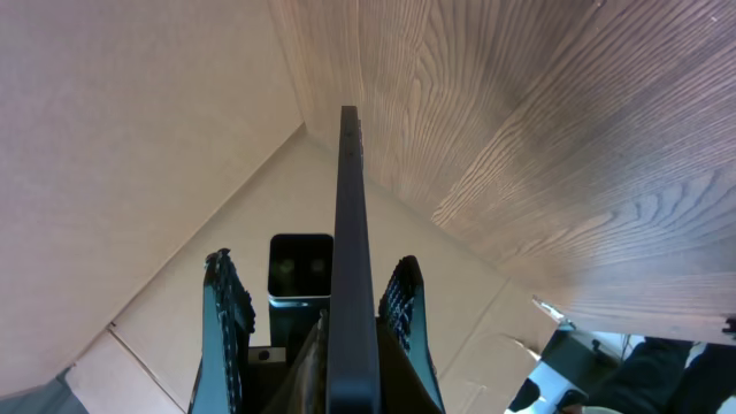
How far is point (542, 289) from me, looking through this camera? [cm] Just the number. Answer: 78.2
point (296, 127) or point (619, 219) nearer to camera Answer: point (619, 219)
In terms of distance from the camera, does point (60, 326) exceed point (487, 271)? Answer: No
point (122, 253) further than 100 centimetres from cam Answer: No
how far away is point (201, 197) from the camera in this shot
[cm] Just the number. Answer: 74.3
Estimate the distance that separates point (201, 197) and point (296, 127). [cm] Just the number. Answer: 28.0
